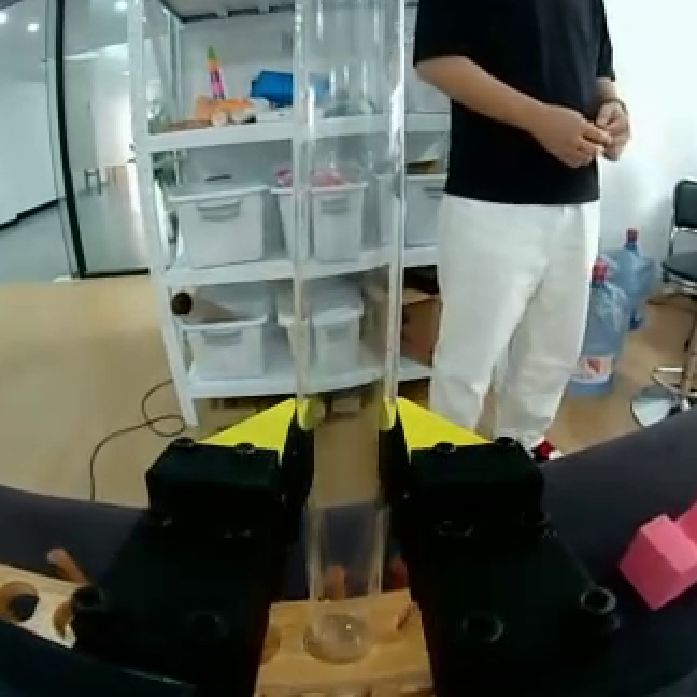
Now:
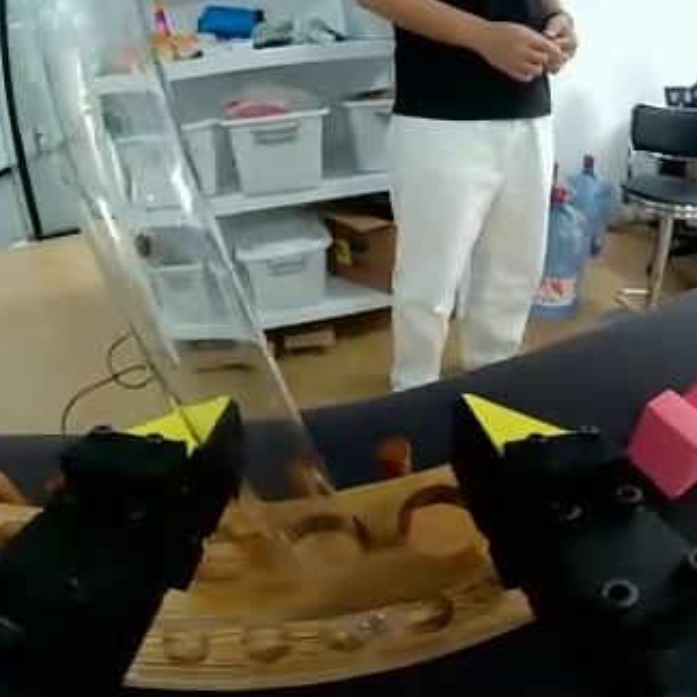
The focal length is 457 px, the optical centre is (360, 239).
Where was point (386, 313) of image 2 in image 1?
[422, 384]
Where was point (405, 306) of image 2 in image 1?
[443, 380]
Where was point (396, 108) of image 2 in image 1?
[449, 187]
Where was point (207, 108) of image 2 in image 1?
[258, 174]
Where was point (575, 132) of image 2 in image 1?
[619, 205]
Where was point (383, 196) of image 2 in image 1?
[429, 270]
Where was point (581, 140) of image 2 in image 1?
[626, 213]
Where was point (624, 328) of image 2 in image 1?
[640, 439]
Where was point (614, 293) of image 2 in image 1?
[649, 371]
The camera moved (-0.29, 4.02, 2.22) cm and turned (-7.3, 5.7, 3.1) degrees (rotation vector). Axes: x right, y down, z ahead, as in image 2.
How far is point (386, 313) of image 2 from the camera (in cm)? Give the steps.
Match in image 1: (422, 384)
Lens distortion: small
With the camera's turn undone = (422, 384) rotated by (7.3, -5.7, -3.1) degrees = (381, 319)
Disparity in y = 319 - 313 = 6 px, too small to triangulate
Estimated depth ≈ 172.6 cm
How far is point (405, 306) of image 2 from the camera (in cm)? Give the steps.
Match in image 1: (443, 380)
Lens distortion: too large to triangulate
Estimated depth ≈ 103.8 cm
